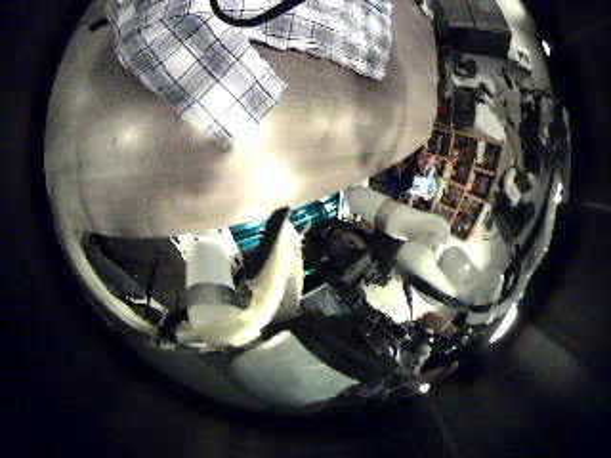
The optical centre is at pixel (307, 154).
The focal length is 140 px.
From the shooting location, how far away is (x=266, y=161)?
0.649 feet

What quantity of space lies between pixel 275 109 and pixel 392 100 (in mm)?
305

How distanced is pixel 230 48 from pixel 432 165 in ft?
6.269

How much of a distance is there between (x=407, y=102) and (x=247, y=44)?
1.496 feet

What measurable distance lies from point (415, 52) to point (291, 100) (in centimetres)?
51.6

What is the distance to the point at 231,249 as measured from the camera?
10.93 inches

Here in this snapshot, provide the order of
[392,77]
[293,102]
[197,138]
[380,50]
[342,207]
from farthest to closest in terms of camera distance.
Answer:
[342,207]
[392,77]
[380,50]
[293,102]
[197,138]

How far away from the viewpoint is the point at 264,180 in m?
0.203

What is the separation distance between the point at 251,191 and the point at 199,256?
18.9 centimetres

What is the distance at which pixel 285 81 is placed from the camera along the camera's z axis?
181 millimetres

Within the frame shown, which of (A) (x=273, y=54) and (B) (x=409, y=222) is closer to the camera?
(A) (x=273, y=54)

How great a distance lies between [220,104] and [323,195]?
232 mm

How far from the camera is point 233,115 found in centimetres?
14.2

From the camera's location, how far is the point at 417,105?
0.426 metres

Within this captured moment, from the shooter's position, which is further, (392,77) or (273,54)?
(392,77)

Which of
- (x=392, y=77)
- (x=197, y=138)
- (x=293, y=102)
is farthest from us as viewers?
(x=392, y=77)

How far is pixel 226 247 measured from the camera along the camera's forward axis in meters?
0.266

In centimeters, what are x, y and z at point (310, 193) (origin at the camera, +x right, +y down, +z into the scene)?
(0.4, 7.1, 25.7)

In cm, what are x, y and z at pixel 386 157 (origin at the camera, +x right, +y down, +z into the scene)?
(22.0, 0.8, 37.3)

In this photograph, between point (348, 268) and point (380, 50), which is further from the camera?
point (348, 268)

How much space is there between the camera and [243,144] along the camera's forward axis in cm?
17.5

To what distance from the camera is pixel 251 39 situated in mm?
130

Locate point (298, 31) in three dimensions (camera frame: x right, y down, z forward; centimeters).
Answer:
(-1.1, -15.4, 14.5)
